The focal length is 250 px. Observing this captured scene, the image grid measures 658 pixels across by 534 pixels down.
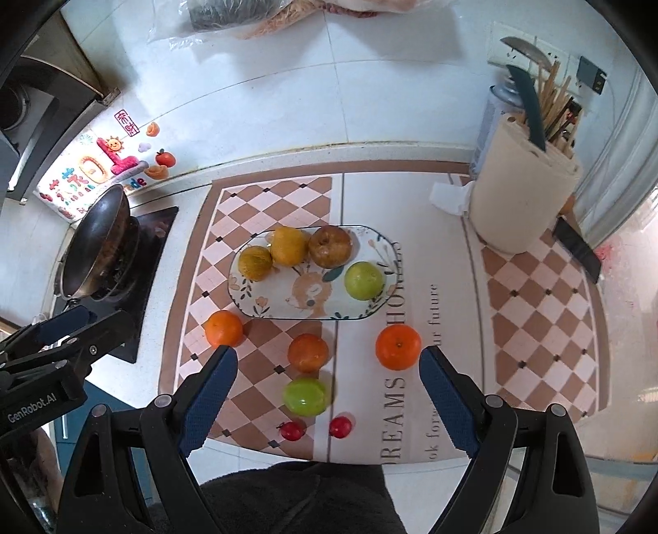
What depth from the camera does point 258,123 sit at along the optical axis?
427mm

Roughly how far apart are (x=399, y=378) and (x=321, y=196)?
0.358 m

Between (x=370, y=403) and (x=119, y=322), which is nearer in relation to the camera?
(x=119, y=322)

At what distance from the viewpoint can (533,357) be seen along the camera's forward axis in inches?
11.50

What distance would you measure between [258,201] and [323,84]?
273 millimetres

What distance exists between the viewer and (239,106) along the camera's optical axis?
1.255ft

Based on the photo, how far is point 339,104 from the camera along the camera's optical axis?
385mm

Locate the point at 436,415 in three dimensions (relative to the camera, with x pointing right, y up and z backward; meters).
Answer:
(0.154, -0.193, -0.297)

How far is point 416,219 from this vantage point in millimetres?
426

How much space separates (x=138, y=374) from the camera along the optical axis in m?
0.395

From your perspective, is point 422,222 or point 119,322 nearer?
point 119,322

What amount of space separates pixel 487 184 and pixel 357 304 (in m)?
0.281

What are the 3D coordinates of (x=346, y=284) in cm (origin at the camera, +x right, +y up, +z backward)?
(2.6, -0.7, -34.8)

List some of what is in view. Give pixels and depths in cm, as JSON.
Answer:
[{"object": "green apple", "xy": [305, 396], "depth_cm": 29.7}, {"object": "cream knife block", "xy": [522, 205], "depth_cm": 27.0}, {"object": "oval patterned plate", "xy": [263, 306], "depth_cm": 39.4}]

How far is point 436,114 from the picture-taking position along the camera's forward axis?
377 mm

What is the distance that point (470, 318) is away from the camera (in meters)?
0.342

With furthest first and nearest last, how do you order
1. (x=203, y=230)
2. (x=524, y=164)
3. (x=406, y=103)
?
(x=203, y=230)
(x=406, y=103)
(x=524, y=164)

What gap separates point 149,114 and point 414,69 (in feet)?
1.736
